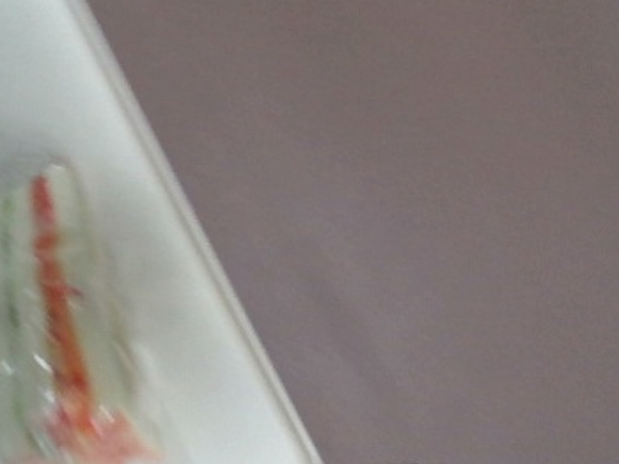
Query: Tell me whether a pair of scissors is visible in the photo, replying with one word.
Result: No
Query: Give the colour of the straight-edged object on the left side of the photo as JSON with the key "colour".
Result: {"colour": "white"}
Query: I'm checking: pixel (307, 163) further than 230 mm from the camera? (Y/N)
Result: Y.
Query: What's the depth of pixel (247, 123) in this frame? Reply in plain English.
Result: The distance from the camera to pixel (247, 123) comes out to 348 mm.
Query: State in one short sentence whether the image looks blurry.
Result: Yes, the image looks blurry.
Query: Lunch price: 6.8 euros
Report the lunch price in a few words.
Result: 6.8 euros
Query: Do you think pixel (84, 68) or pixel (50, 381) is closer to the camera? Reply in plain English.
Result: Out of pixel (84, 68) and pixel (50, 381), closest to the camera is pixel (50, 381).
